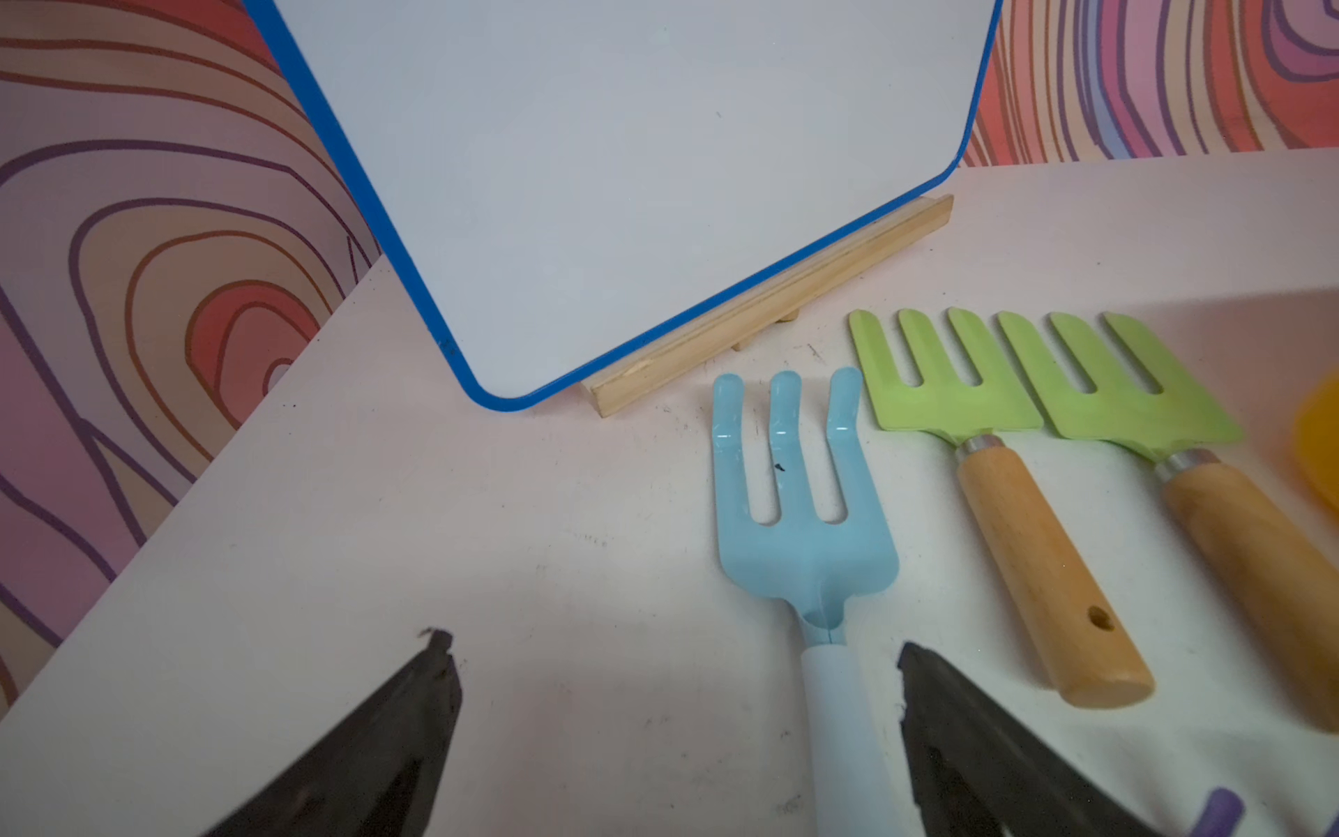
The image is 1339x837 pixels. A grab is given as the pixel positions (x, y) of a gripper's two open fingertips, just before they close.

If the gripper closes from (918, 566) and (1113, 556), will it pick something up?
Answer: Yes

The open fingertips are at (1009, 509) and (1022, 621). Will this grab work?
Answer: No

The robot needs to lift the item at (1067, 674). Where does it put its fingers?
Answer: [[928, 556], [1124, 596]]

